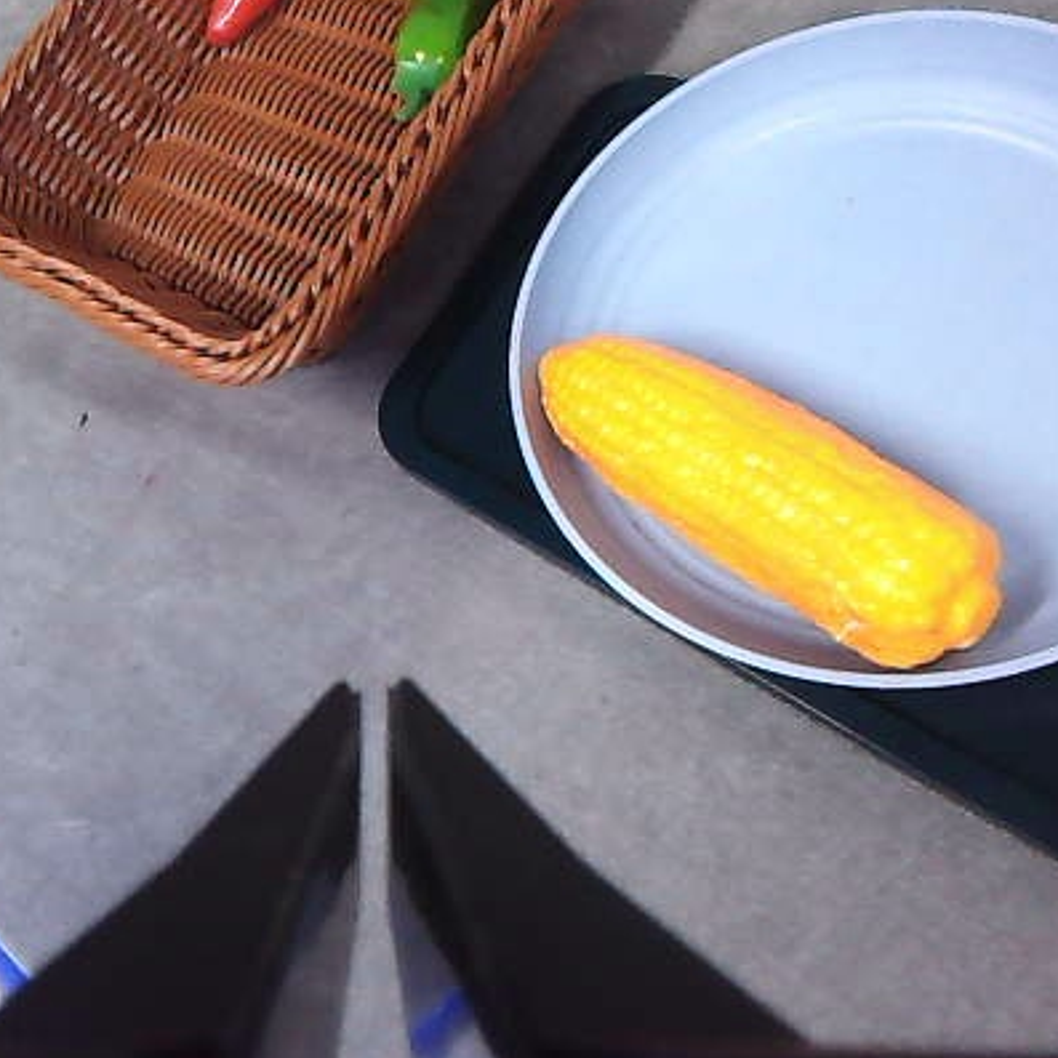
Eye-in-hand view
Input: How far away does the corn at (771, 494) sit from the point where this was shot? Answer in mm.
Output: 294 mm
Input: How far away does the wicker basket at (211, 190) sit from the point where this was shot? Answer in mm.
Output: 464 mm
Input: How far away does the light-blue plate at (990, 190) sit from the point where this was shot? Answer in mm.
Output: 344 mm
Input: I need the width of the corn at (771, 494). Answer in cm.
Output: 4.5 cm
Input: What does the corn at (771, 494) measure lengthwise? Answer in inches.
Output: 5.2 in
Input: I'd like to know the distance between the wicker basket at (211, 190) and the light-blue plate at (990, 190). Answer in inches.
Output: 10.5 in
